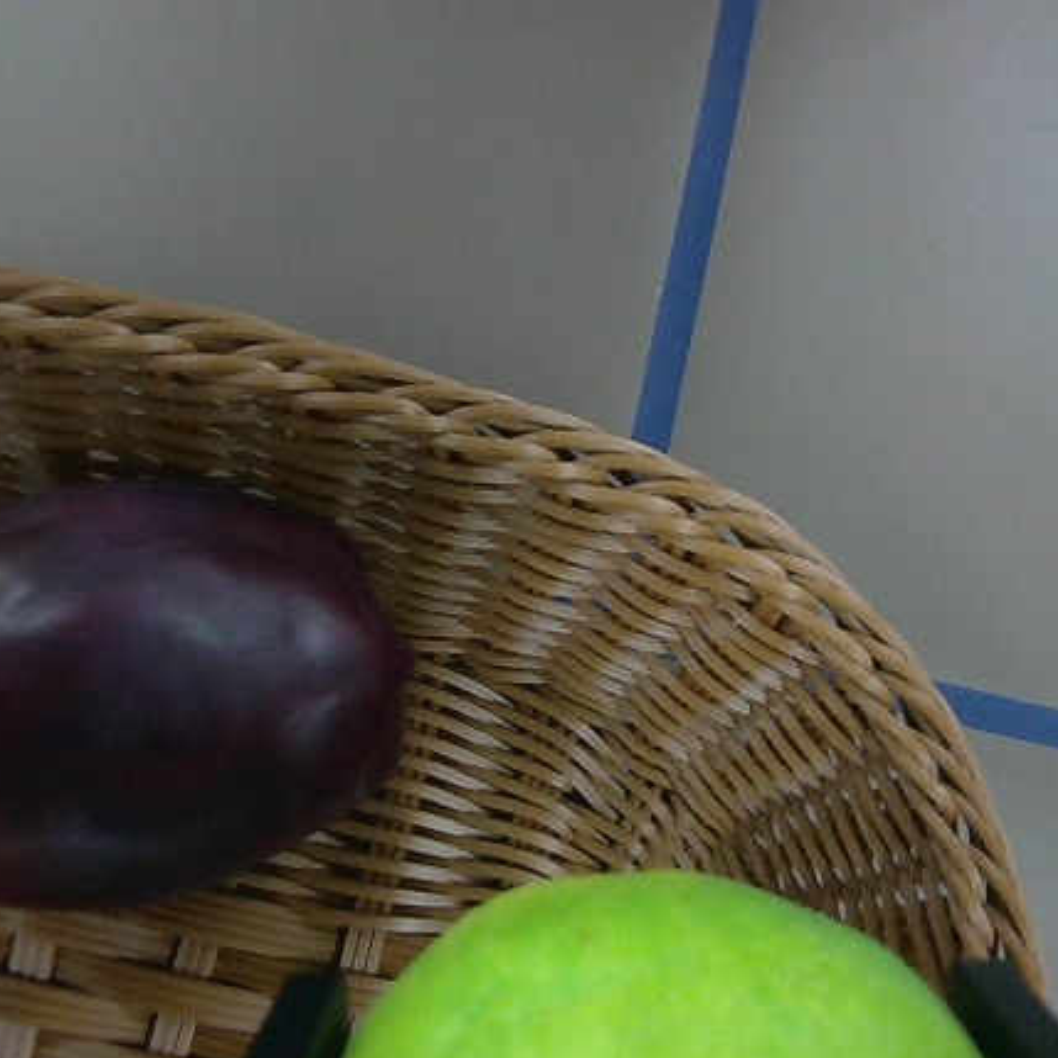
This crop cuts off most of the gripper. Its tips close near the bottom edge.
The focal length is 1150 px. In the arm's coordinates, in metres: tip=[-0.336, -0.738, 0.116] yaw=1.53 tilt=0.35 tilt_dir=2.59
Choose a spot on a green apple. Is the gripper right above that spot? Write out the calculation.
Green apple: pixel (676, 1022)
Going straight down, the gripper lands at: (642, 1007)
Offset right in the picture ≈ -0.004 m
Offset up in the picture ≈ 0.004 m
Picture right, in the arm's axes = (cos(yaw), sin(yaw)) = (cos(1.53), sin(1.53)) = (0.041, 0.999)
Picture up, in the arm's axes = (-sin(yaw), cos(yaw)) = (-0.999, 0.041)
Move = offset right * picture right + offset up * picture up = -0.004 * (0.041, 0.999) + 0.004 * (-0.999, 0.041) = (-0.004, -0.004) m
Target = tip + move = (-0.336, -0.738) + (-0.004, -0.004) = (-0.340, -0.742) m
Length of the move = sqrt((-0.004)^2 + (-0.004)^2) = 0.006 m
Lined up (within 0.02 m)? 0.006 < 0.02, so yes
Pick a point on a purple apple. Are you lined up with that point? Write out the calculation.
Purple apple: pixel (136, 694)
Going straight down, the gripper lands at: (642, 1007)
Offset right in the picture ≈ -0.076 m
Offset up in the picture ≈ 0.048 m
Picture right, in the arm's axes = (cos(yaw), sin(yaw)) = (cos(1.53), sin(1.53)) = (0.041, 0.999)
Picture up, in the arm's axes = (-sin(yaw), cos(yaw)) = (-0.999, 0.041)
Move = offset right * picture right + offset up * picture up = -0.076 * (0.041, 0.999) + 0.048 * (-0.999, 0.041) = (-0.051, -0.074) m
Target = tip + move = (-0.336, -0.738) + (-0.051, -0.074) = (-0.387, -0.812) m
Length of the move = sqrt((-0.051)^2 + (-0.074)^2) = 0.090 m
Lined up (within 0.02 m)? 0.090 >= 0.02, so no
